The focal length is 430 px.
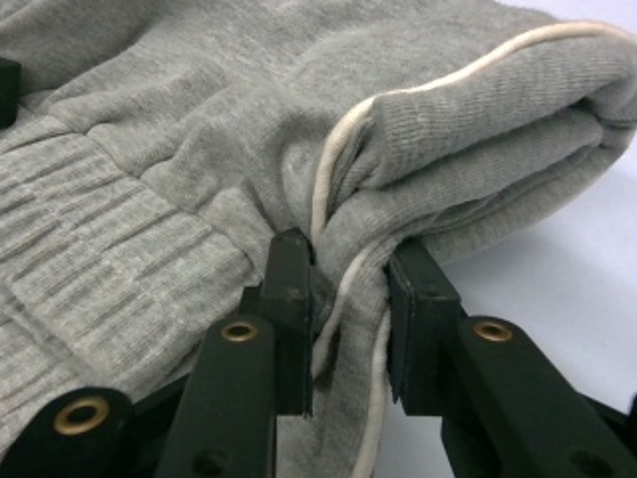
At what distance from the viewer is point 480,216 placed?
8.6cm

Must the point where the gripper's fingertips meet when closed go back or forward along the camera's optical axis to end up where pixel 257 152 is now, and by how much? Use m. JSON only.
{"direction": "back", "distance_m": 0.022}

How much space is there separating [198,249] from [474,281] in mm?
89

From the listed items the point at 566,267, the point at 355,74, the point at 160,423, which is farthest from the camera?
the point at 566,267

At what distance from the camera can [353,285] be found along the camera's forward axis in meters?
0.075

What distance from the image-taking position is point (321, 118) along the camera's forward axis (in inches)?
3.29

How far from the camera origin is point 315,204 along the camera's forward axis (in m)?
0.079

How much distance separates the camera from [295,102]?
87mm

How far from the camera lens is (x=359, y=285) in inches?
2.95

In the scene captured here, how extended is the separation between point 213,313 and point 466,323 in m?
0.048

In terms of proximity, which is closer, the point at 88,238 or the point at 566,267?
the point at 88,238

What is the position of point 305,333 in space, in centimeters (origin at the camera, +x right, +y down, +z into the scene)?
(-0.2, 1.5, 6.8)

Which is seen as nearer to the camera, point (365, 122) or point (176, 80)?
point (365, 122)

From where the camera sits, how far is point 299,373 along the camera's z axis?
0.229 ft

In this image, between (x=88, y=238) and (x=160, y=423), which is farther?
(x=88, y=238)

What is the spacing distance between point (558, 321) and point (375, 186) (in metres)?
0.094

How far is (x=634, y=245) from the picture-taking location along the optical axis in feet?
0.469

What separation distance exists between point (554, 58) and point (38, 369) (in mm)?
111

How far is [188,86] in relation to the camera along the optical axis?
4.38 inches

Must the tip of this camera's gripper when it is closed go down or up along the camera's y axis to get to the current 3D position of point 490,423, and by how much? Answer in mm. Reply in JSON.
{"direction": "down", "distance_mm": 17}

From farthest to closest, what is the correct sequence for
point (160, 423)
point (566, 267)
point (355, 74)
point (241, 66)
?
point (566, 267) → point (241, 66) → point (355, 74) → point (160, 423)

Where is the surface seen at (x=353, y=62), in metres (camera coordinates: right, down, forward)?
(0.007, -0.038, 0.093)

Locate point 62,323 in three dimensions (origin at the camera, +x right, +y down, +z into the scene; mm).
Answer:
(-51, 17, 85)

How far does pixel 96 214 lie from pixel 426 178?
2.89 inches

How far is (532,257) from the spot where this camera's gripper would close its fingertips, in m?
0.072

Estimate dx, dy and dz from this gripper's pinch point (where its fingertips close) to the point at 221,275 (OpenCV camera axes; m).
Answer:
(-0.026, 0.001, -0.022)
